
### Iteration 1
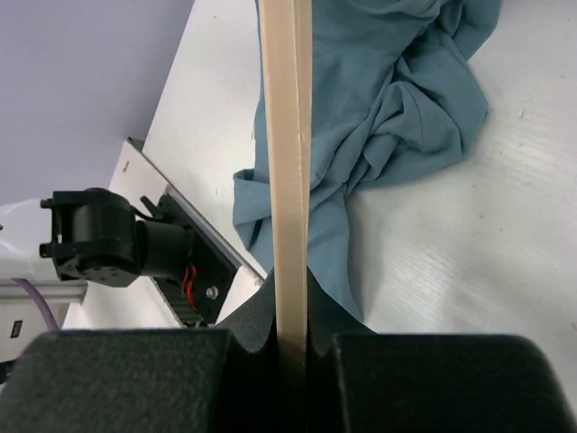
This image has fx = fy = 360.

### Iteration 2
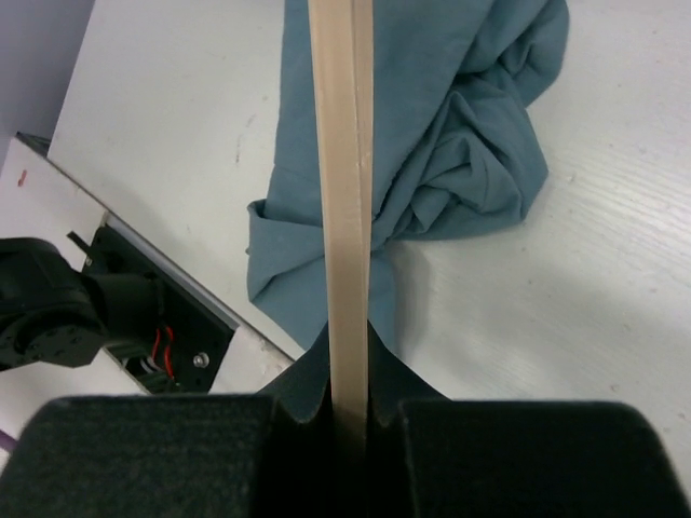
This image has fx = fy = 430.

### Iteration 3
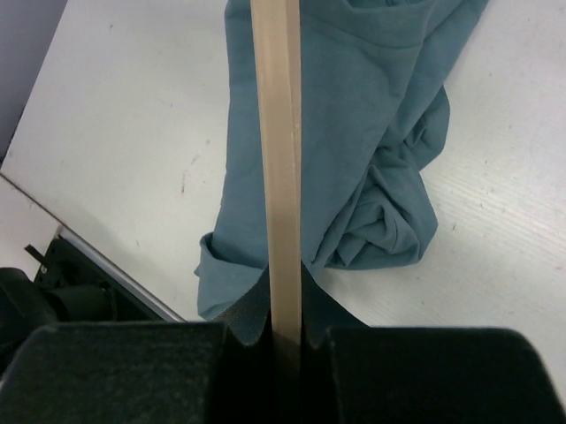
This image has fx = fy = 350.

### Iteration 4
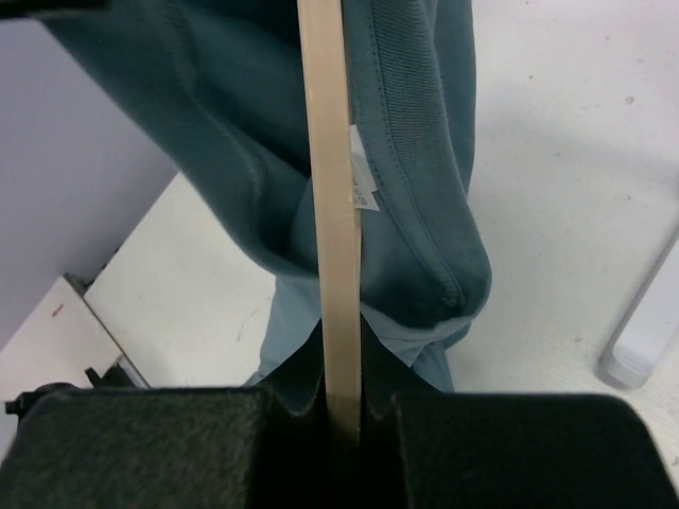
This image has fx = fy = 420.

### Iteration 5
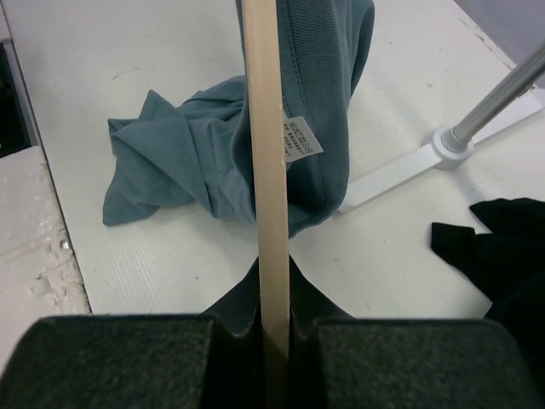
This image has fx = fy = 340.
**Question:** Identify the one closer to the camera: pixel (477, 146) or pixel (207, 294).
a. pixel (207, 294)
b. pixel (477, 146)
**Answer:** a

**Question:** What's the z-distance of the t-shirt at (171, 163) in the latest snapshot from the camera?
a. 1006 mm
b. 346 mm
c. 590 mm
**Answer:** b

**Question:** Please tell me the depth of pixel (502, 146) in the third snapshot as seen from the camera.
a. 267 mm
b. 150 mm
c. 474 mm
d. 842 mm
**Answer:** a

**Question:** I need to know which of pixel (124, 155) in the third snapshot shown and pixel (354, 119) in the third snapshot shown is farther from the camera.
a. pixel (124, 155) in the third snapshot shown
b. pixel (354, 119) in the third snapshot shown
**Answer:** a

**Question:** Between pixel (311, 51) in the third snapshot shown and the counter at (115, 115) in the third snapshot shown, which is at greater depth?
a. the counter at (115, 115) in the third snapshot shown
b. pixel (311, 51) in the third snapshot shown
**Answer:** a

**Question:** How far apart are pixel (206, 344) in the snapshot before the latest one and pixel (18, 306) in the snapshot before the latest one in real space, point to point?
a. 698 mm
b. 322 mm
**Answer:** b

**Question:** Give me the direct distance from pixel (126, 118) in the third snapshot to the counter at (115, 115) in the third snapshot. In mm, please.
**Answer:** 16 mm

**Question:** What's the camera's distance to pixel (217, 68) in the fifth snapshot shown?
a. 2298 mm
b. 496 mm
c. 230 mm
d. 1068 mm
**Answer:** b

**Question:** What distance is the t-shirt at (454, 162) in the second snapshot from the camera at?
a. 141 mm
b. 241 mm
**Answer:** b

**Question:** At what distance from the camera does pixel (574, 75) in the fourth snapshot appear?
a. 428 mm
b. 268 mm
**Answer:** a

